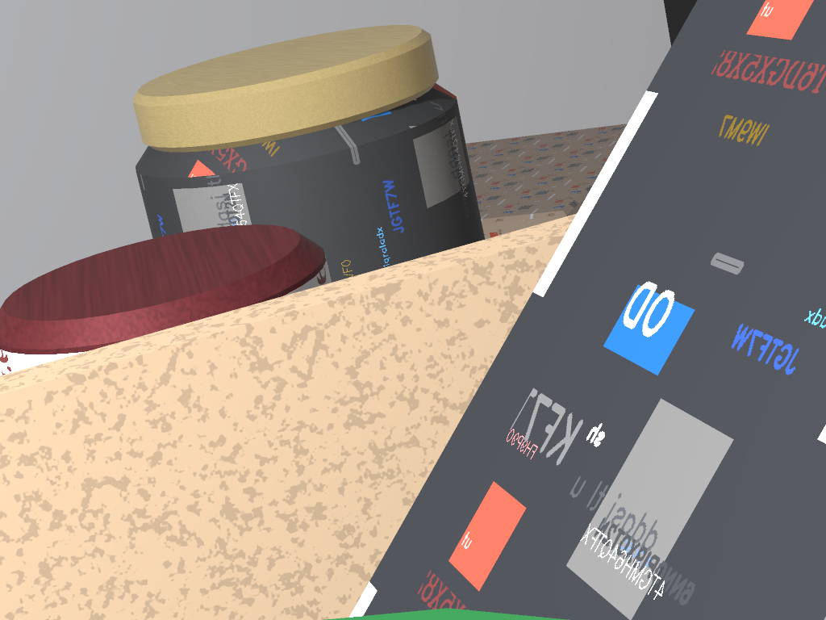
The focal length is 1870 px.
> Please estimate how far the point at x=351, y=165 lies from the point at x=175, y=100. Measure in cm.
4.8
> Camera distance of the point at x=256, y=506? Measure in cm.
32.0
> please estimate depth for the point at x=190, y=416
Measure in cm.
31.4
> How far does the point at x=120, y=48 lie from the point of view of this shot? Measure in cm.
294.2
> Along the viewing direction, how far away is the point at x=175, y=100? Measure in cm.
47.4
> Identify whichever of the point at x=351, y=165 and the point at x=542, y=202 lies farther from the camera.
point at x=542, y=202
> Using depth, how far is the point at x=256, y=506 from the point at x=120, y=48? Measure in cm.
269.4
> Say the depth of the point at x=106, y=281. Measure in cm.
35.7
